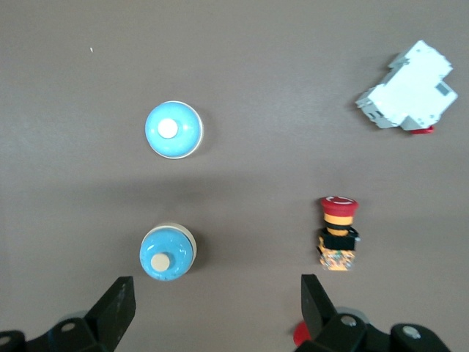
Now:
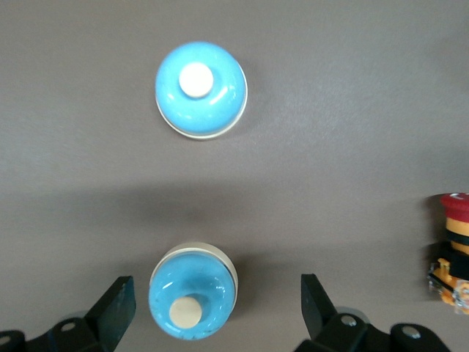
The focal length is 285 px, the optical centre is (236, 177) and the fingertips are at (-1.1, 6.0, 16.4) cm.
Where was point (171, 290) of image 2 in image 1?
[153, 249]
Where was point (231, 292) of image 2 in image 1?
[190, 254]
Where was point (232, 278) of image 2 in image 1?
[191, 246]
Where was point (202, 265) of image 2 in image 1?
[172, 236]
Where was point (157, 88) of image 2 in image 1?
[146, 129]
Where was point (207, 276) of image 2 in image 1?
[175, 243]
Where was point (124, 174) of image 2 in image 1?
[126, 178]
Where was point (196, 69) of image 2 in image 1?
[167, 122]
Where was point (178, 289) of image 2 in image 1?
[156, 249]
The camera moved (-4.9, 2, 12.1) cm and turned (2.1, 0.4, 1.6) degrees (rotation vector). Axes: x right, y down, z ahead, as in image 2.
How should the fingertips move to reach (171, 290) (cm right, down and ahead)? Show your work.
Same point in image 1: (153, 249)
Lens distortion: small
Corrected for the turn = (153, 249) rotated by (-2.1, -0.4, -1.6) degrees = (152, 263)
Parallax in y = 263 − 290 = -27 px
Pixels from centre = 263 − 177 = 86 px
Depth = (focal length × move down − pixels from centre × move ahead) / parallax = (285 × 2 − 86 × 12.1) / (-27) = (570 − 1040.6) / (-27) = -470.6 / (-27) = 17.4 cm
Right of the camera = (x − centre x) × depth / focal length = (171 − 236) × 17.4 / 285 = -4.0 cm
Down from the camera = (y − centre y) × depth / focal length = (290 − 177) × 17.4 / 285 = 6.9 cm
From the fingertips = (right, down, depth) − fingertips = (-4.0, 6.9, 17.4) − (-1.1, 6.0, 16.4) = (-2.9, 0.9, 1.0) cm
If I closed now, would that point be between the fingertips? maybe
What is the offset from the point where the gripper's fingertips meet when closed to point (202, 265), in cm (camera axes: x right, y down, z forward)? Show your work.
Same point in image 1: (172, 236)
Lens distortion: small
Corrected for the turn = (172, 236) rotated by (-2.1, -0.4, -1.6) degrees = (171, 249)
Parallax in x = 171 − 202 = -31 px
Pixels from centre = 171 − 236 = -65 px
Depth = (focal length × move right − pixels from centre × move ahead) / parallax = (285 × (-4.9) − (-65) × 12.1) / (-31) = (-1396.5 − (-786.5)) / (-31) = -610 / (-31) = 19.7 cm
Right of the camera = (x − centre x) × depth / focal length = (202 − 236) × 19.7 / 285 = -2.4 cm
Down from the camera = (y − centre y) × depth / focal length = (265 − 177) × 19.7 / 285 = 6.1 cm
From the fingertips = (right, down, depth) − fingertips = (-2.4, 6.1, 19.7) − (-1.1, 6.0, 16.4) = (-1.3, 0.1, 3.3) cm
If I closed now, would that point be between the fingertips? no
